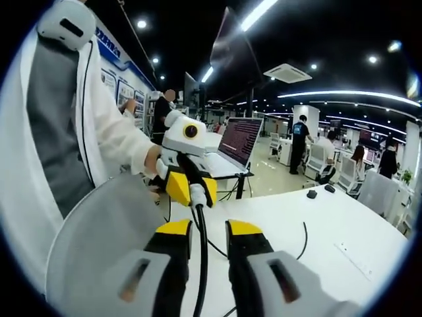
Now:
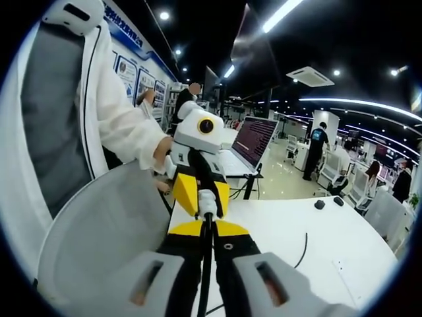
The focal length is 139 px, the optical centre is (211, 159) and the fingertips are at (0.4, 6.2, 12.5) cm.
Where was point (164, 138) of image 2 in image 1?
[152, 146]
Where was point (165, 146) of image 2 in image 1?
[155, 152]
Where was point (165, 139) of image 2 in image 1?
[154, 146]
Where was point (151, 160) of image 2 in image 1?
[142, 166]
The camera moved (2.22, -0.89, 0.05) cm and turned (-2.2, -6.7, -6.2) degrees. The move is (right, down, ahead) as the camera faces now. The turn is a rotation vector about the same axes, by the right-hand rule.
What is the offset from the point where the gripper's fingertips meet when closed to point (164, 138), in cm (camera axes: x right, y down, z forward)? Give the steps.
Match in image 1: (152, 146)
Lens distortion: too large to triangulate
Depth ≈ 29.2 cm
Right of the camera ≈ -10.3 cm
Down from the camera ≈ -4.6 cm
From the fingertips = (right, down, depth) - fingertips = (-10.3, -4.6, 29.2) - (0.4, 6.2, 12.5) = (-10.7, -10.8, 16.7) cm
Between the fingers? no
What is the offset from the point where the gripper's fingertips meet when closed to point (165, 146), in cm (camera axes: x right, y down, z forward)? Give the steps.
Match in image 1: (155, 152)
Lens distortion: small
Corrected for the turn = (155, 152) rotated by (2.2, 6.7, 6.2) degrees = (174, 142)
Shift in x = 174 - 165 = 9 px, too small to triangulate
Depth ≈ 28.1 cm
Right of the camera ≈ -9.6 cm
Down from the camera ≈ -2.7 cm
From the fingertips = (right, down, depth) - fingertips = (-9.6, -2.7, 28.1) - (0.4, 6.2, 12.5) = (-10.0, -8.9, 15.6) cm
Between the fingers? no
